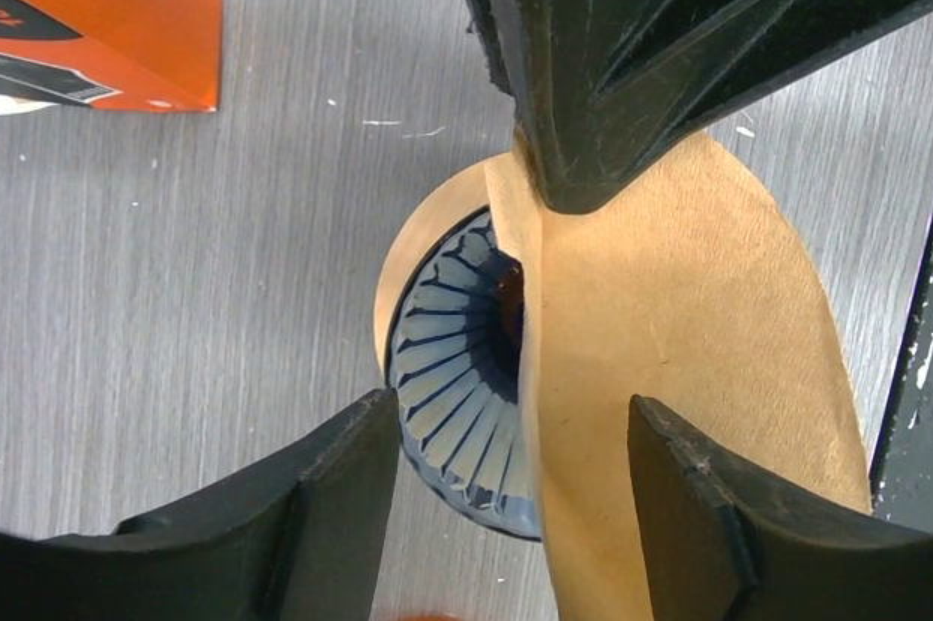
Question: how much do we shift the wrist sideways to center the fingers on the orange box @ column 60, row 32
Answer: Left: 5.8 inches

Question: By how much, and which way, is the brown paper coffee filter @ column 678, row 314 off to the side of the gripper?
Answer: Right: 1.4 inches

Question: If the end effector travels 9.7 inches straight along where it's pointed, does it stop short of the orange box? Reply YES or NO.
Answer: NO

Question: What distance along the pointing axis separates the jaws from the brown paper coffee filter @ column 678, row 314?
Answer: About 0.4 inches

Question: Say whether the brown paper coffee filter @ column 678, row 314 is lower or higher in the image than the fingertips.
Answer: Higher

